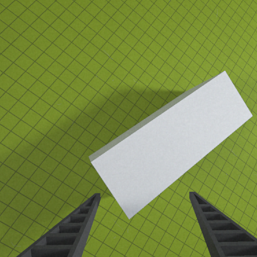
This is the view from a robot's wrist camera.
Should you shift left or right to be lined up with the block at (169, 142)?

right

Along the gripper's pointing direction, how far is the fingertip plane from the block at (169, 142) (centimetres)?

0.7

